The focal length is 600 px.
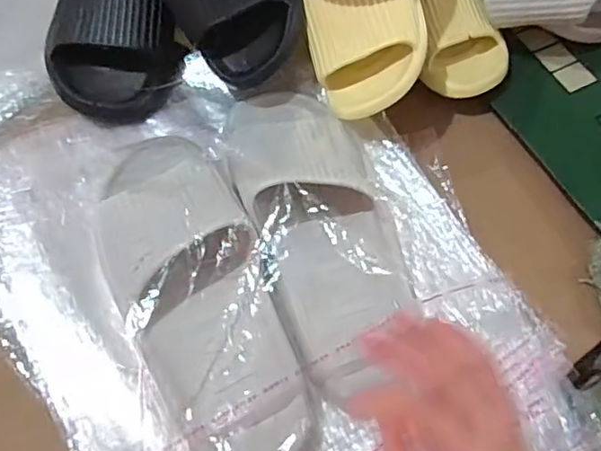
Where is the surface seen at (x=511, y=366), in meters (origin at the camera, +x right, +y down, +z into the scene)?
(0.163, 0.107, 0.454)

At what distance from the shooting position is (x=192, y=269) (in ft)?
1.39

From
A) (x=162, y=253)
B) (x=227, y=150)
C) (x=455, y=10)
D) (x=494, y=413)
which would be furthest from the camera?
(x=455, y=10)

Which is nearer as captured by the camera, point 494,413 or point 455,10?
point 494,413

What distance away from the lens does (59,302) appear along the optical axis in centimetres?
47.2

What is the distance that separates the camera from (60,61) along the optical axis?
54.4 cm

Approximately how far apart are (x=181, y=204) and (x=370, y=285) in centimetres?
15.4

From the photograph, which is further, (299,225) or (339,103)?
(339,103)

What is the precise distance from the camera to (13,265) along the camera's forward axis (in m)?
0.48

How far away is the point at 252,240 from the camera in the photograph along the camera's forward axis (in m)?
0.44

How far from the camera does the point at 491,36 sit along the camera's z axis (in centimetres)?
58.0

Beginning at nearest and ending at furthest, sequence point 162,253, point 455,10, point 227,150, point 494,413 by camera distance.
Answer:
point 494,413
point 162,253
point 227,150
point 455,10

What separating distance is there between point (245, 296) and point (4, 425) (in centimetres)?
28.6

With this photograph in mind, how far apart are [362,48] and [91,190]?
0.26 meters

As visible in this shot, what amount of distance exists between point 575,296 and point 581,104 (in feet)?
0.68

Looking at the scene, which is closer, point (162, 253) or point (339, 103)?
point (162, 253)

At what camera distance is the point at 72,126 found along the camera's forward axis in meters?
0.54

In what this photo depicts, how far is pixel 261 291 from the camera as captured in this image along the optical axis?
1.425 ft

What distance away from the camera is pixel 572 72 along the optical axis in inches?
23.50

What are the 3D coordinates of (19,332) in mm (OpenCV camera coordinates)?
(-204, 77, 460)

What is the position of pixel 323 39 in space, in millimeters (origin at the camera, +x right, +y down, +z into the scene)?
(22, -164, 516)

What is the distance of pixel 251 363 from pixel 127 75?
29.5cm

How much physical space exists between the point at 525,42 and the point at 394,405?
44.7cm
